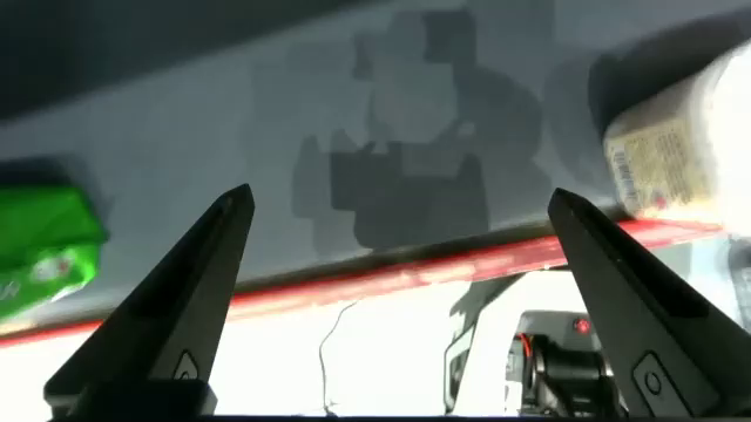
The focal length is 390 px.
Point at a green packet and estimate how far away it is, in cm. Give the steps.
Location: (51, 227)
Endpoints: (52, 186), (52, 299)
Size in pixels = 299 − 186 = 113 px
Actual size ≈ 6.7 cm
Distance = focal length × actual size / size in pixels = 390 × 6.7 / 113 = 23.1 cm
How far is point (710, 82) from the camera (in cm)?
11.3
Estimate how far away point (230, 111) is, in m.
0.217
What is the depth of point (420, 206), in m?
0.201
